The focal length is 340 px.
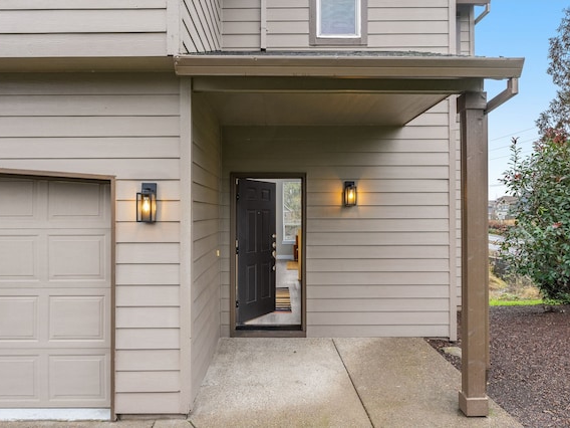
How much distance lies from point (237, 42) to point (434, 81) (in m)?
2.55

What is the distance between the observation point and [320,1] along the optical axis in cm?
425

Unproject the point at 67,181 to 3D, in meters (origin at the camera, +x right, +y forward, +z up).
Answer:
(-1.77, 2.69, 0.27)

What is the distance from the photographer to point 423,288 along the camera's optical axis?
166 inches

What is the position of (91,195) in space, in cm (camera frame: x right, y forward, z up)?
(-159, 271, 15)

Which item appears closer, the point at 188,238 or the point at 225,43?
the point at 188,238

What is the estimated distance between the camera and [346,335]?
4184 mm

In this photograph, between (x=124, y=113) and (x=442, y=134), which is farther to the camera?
(x=442, y=134)

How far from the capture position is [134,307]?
2589 millimetres

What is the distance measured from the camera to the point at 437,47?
4222 millimetres

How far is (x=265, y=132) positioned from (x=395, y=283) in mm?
2487

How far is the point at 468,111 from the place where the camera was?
2655 mm

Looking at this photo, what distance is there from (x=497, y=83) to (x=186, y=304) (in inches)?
117

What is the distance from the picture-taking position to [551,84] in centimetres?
916

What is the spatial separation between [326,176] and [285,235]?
6019mm

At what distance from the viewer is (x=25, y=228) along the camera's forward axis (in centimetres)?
268

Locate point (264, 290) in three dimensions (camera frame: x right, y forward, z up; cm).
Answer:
(-30, 491, -112)

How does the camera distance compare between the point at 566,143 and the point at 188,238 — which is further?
the point at 566,143

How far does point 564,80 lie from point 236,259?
9710 mm

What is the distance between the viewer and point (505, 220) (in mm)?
5844

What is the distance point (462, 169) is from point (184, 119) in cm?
224
